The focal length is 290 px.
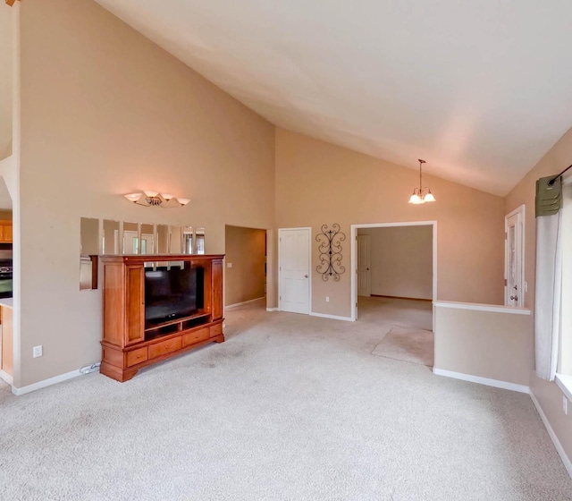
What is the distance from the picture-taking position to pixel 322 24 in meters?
1.92

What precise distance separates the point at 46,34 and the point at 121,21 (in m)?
1.06

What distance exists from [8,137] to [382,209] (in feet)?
20.2

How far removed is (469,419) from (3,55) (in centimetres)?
624

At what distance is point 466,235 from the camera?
5035 millimetres

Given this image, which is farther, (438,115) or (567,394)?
(438,115)

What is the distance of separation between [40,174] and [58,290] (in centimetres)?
127

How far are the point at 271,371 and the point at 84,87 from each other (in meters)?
4.10

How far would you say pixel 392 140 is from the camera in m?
3.83

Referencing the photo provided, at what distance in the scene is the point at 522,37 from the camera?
129 centimetres

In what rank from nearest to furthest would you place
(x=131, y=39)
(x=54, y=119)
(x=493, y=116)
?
1. (x=493, y=116)
2. (x=54, y=119)
3. (x=131, y=39)

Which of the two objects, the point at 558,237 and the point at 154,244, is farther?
the point at 154,244

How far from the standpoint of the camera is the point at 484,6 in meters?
1.21

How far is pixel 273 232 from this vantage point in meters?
7.05

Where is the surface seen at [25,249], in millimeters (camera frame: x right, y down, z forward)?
(-2698, -14, 3010)

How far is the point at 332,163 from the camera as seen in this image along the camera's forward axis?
20.5ft

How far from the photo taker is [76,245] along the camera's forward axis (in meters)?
3.43

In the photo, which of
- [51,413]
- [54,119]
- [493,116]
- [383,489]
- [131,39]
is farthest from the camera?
[131,39]

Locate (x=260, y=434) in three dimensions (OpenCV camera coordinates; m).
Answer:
(-0.20, 1.47, 2.32)

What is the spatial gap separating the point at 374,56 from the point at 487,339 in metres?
3.09

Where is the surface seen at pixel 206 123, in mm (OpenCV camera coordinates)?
(-1407, -2250, 5172)

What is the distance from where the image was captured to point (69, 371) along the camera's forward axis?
3.38 m
